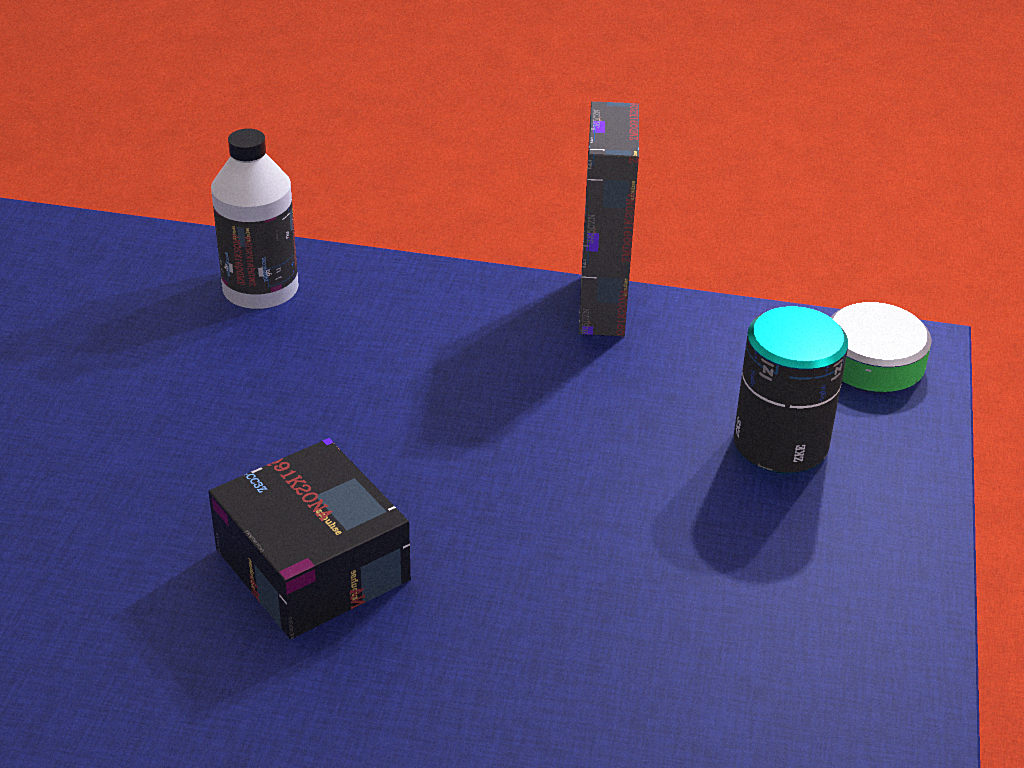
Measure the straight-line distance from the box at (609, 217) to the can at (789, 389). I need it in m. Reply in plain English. It's about 0.22m.
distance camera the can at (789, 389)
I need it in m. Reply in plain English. That's 1.21m.
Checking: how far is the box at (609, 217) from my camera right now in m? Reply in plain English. I'd estimate 1.32m.
